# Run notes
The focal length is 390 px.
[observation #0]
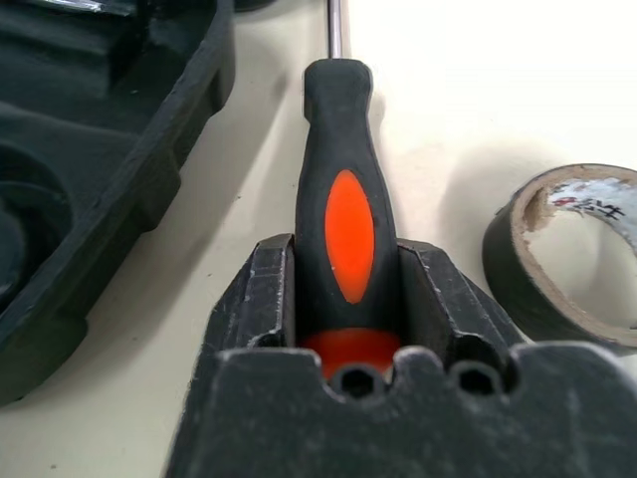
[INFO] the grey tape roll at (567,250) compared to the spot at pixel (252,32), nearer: The grey tape roll at (567,250).
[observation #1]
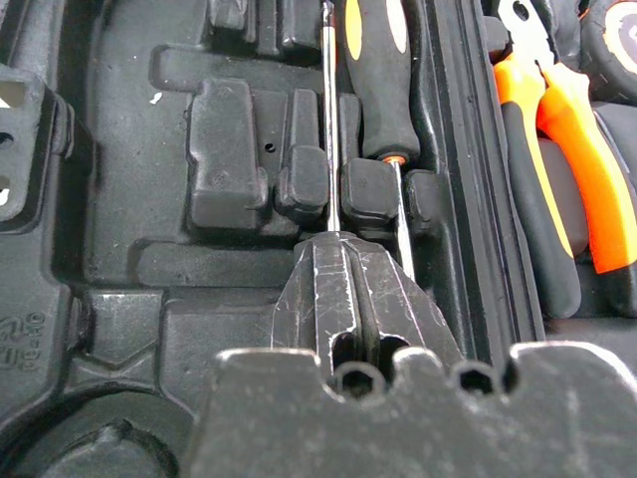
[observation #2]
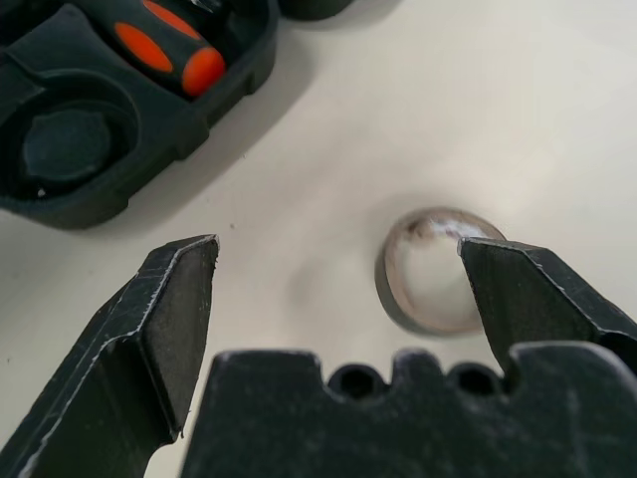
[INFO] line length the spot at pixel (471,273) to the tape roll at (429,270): 5.2 cm.
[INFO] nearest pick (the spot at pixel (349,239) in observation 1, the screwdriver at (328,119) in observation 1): The spot at pixel (349,239) in observation 1.
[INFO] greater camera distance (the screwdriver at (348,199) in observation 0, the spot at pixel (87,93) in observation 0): The spot at pixel (87,93) in observation 0.
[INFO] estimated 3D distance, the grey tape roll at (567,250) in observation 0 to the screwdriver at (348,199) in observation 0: 6.6 cm.
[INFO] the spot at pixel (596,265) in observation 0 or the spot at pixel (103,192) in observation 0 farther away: The spot at pixel (596,265) in observation 0.
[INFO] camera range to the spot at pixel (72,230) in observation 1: 10.7 cm.
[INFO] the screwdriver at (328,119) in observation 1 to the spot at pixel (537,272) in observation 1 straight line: 8.5 cm.
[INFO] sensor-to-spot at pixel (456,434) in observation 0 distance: 4.9 cm.
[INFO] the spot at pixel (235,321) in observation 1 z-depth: 10.4 cm.
